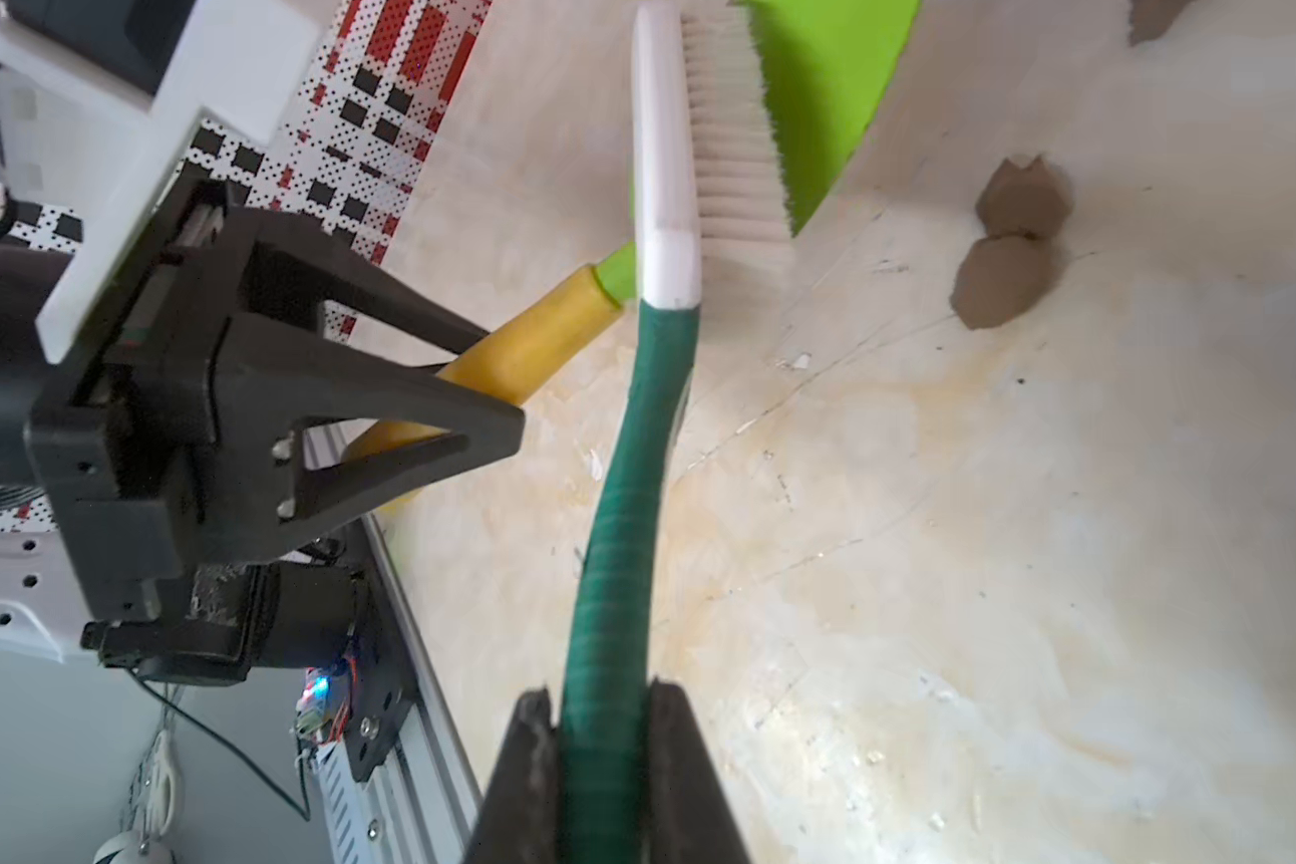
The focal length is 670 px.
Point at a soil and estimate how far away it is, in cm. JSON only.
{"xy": [1021, 196], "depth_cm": 20.3}
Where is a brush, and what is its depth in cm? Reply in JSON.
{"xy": [620, 497], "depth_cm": 10.0}
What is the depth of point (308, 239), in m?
0.19
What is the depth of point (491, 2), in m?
0.67
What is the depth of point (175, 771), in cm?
69.2
